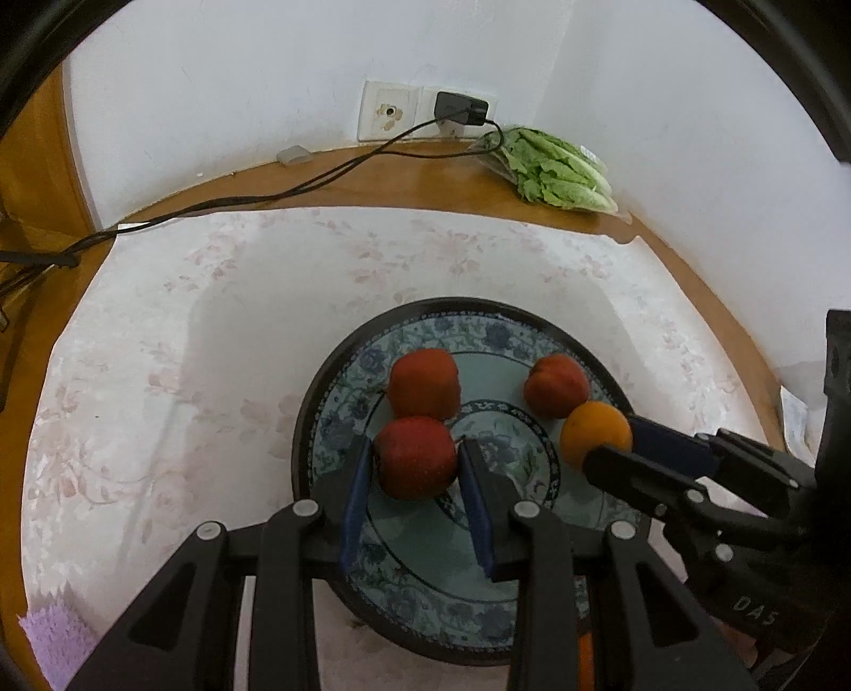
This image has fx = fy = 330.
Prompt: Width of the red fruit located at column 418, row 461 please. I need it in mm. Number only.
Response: 28

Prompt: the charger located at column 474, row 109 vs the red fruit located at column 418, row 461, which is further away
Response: charger

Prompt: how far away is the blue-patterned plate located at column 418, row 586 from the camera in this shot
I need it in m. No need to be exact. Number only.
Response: 0.10

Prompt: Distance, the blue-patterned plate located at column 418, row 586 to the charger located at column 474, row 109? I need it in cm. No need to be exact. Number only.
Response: 48

